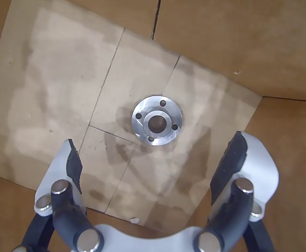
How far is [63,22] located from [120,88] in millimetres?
81

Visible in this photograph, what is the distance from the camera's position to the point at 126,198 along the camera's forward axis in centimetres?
20.0

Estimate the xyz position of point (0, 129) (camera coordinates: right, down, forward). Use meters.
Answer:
(-0.173, 0.003, 0.173)

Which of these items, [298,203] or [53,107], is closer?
[298,203]

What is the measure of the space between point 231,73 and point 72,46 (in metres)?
0.156

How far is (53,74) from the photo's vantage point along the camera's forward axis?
16.2cm

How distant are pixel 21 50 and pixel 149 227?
0.258 m

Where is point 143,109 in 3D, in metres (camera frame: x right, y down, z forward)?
(-0.011, -0.018, 0.169)

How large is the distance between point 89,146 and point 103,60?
0.094 metres

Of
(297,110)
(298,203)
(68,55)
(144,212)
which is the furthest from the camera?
(144,212)

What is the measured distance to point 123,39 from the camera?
0.158 metres

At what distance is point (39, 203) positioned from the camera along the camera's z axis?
0.073 m

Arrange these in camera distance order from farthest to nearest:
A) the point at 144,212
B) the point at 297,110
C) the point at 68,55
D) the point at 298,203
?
1. the point at 144,212
2. the point at 68,55
3. the point at 297,110
4. the point at 298,203

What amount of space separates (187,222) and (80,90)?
0.215m

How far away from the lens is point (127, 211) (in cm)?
20.5

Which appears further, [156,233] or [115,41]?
[156,233]

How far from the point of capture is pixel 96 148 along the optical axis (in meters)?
0.183

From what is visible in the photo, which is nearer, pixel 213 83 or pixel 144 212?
pixel 213 83

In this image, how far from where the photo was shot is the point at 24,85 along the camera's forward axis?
164 millimetres

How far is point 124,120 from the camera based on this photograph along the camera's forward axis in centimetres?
17.7

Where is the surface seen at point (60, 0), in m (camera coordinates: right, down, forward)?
(-0.087, -0.118, 0.147)

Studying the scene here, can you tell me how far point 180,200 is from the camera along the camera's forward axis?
0.202 metres

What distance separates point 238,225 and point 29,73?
21.4 cm
